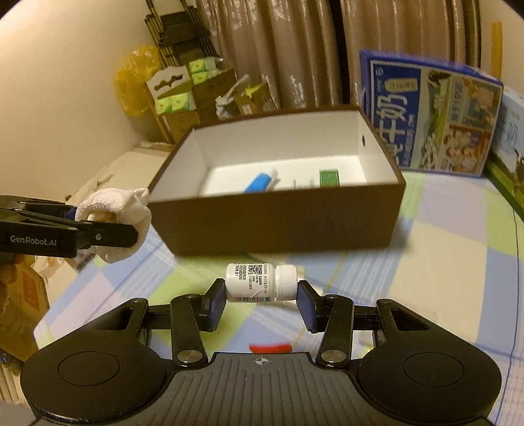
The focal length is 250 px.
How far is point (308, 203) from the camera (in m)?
0.272
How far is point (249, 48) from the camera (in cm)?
140.7
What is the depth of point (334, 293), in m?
0.293
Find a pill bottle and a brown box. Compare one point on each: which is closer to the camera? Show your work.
Pill bottle: pixel (259, 283), depth ≈ 13.6 cm
Brown box: pixel (202, 213), depth ≈ 30.2 cm
Comparison: 13.6 < 30.2
Closer: pill bottle
